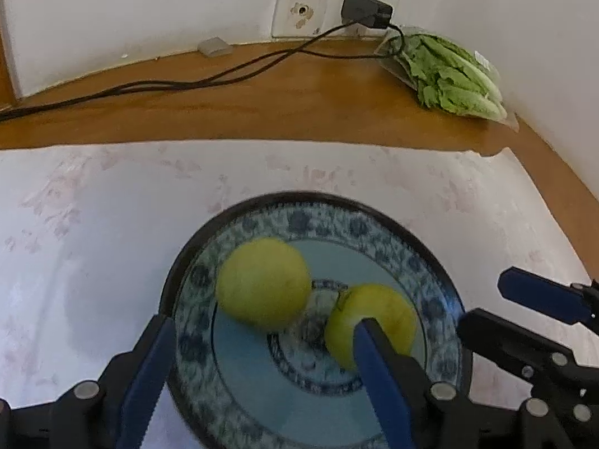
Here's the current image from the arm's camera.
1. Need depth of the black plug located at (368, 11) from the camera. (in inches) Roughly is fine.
16
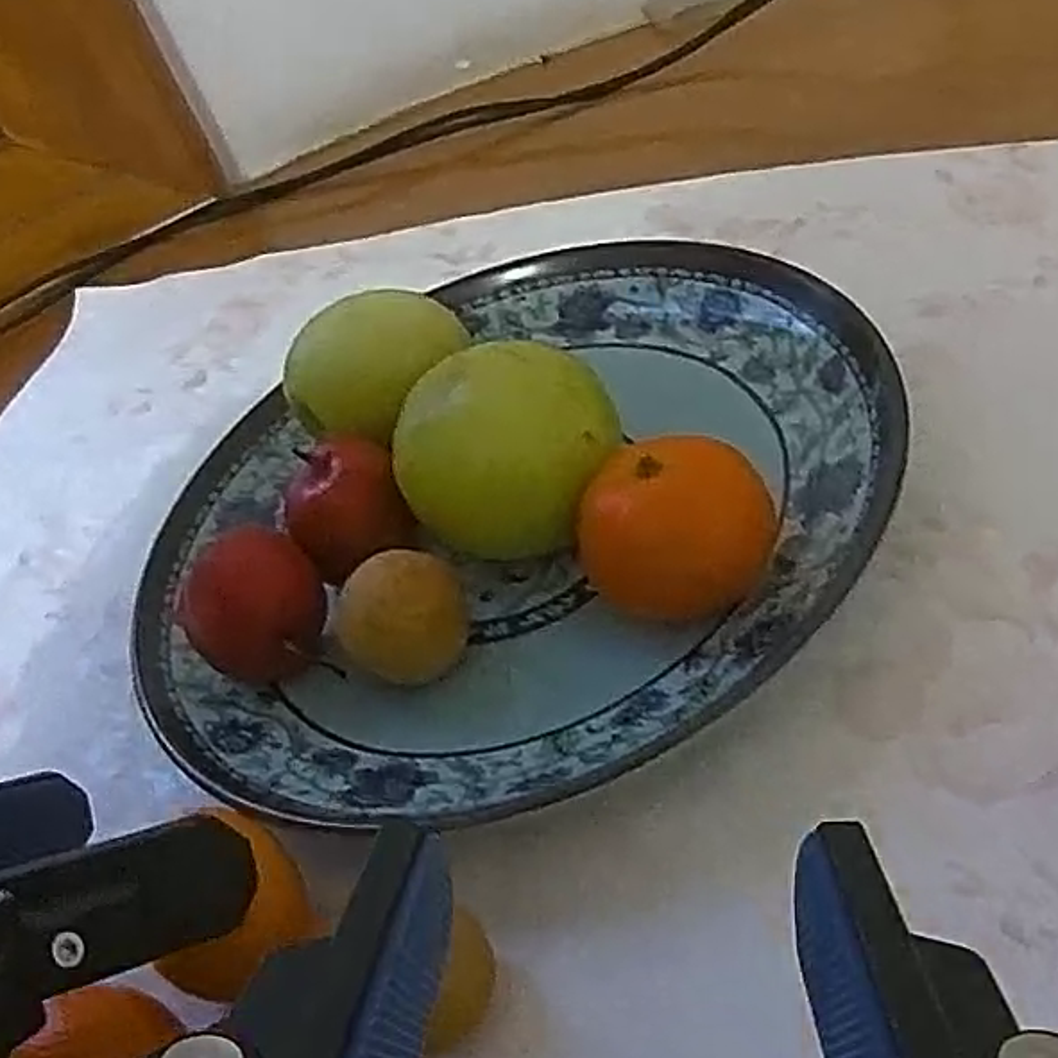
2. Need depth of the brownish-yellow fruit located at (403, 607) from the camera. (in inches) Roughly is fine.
8
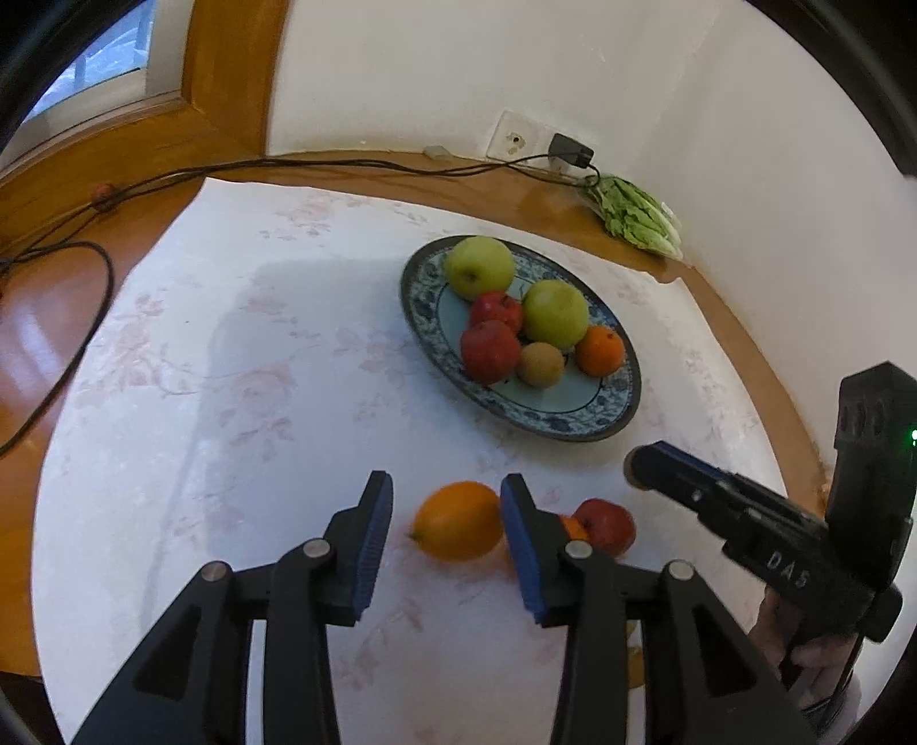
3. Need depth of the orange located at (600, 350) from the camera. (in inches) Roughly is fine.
8
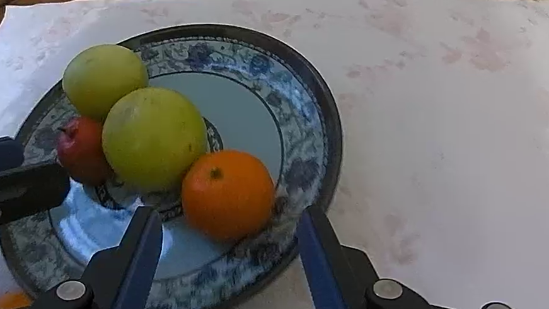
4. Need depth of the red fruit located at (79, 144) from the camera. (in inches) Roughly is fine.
7
